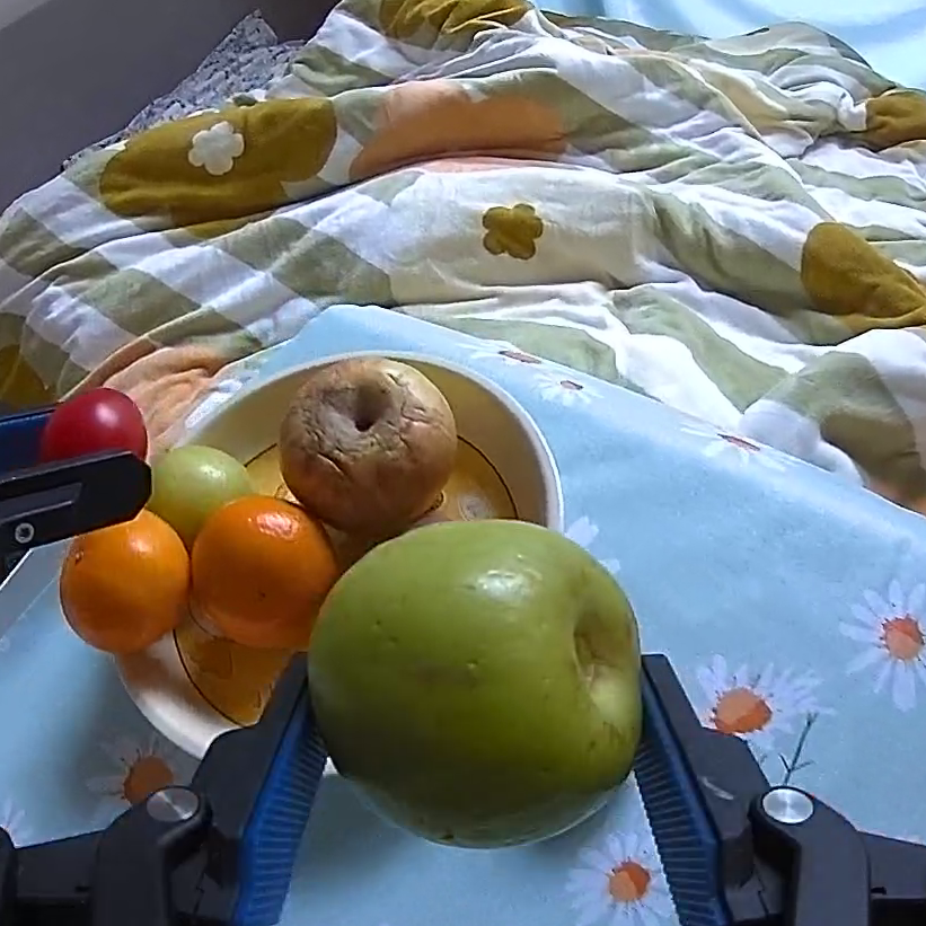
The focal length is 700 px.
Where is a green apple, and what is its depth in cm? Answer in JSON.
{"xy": [474, 661], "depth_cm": 8.6}
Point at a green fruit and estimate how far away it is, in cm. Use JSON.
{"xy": [192, 477], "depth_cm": 27.8}
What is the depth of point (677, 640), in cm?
25.6
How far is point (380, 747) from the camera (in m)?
0.090
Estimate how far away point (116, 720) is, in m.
0.277
